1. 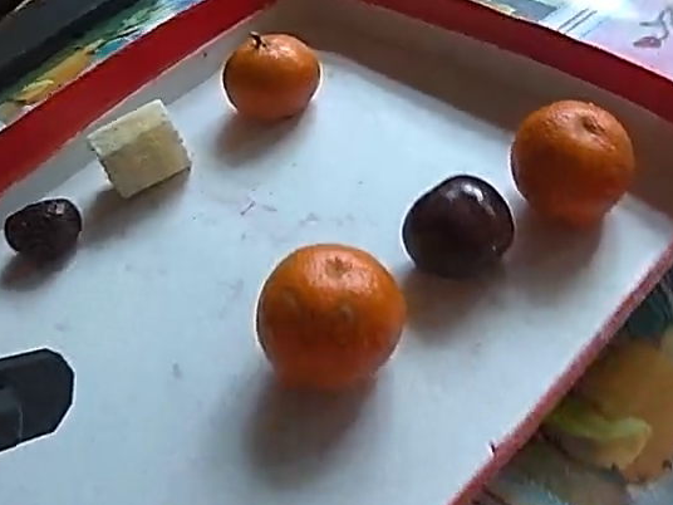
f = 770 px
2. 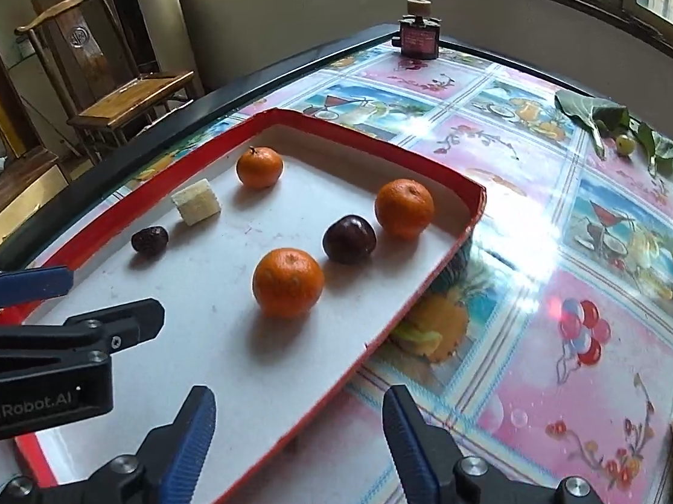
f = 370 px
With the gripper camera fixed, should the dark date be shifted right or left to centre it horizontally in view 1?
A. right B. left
A
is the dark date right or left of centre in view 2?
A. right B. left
B
